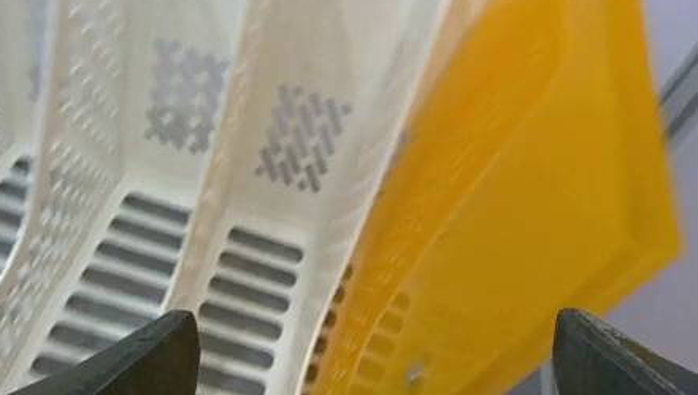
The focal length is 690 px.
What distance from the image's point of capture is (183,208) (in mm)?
523

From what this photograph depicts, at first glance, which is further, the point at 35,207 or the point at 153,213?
the point at 153,213

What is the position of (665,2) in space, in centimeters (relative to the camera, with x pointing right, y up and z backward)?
(22.9, 14.0, -49.4)

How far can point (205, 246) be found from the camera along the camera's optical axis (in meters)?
0.499

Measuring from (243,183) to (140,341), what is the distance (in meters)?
0.390

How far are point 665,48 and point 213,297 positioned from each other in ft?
1.256

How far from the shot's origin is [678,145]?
531 millimetres

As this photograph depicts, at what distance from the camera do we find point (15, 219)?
1.565ft

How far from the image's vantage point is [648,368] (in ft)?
0.331

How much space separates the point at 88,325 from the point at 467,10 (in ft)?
0.981

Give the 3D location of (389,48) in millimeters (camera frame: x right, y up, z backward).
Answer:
(25, 87, -412)

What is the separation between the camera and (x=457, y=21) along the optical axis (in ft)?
1.237

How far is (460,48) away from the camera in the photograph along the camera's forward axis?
37.0 centimetres

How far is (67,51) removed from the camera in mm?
379

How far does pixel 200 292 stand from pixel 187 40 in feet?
0.550

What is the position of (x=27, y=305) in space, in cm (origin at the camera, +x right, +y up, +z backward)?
(-19.5, -6.7, -42.3)

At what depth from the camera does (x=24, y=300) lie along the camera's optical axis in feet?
1.383

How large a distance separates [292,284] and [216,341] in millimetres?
77

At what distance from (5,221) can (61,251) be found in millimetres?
54
